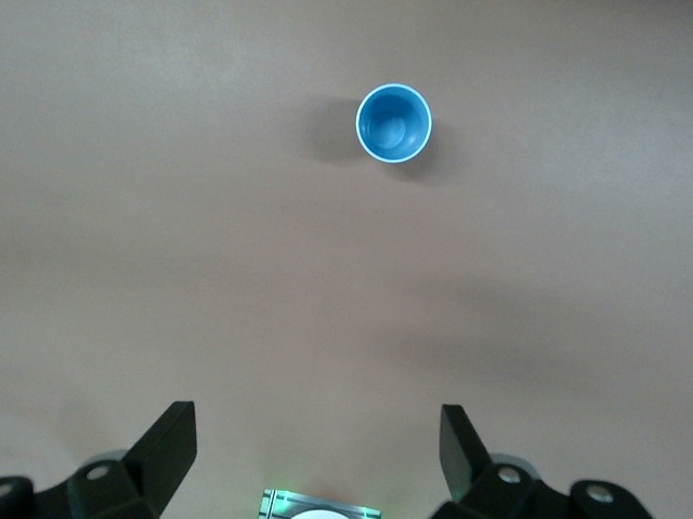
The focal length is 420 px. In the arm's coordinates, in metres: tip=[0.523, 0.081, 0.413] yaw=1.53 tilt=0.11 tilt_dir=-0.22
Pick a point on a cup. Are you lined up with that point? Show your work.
Cup: at (394, 123)
Spot straight below the gripper: (344, 236)
Gap right in the image: about 0.065 m
Gap up in the image: about 0.146 m
Image right, in the arm's axes = (cos(yaw), sin(yaw)) = (cos(1.53), sin(1.53)) = (0.041, 0.999)
Image up, in the arm's axes = (-sin(yaw), cos(yaw)) = (-0.999, 0.041)
Move = gap right * image right + gap up * image up = 0.065 * (0.041, 0.999) + 0.146 * (-0.999, 0.041) = (-0.143, 0.071) m
Target = tip + move = (0.523, 0.081) + (-0.143, 0.071) = (0.380, 0.152) m
Length of the move = sqrt((-0.143)^2 + 0.071^2) = 0.160 m
Lined up (within 0.02 m)? 0.160 >= 0.02, so no
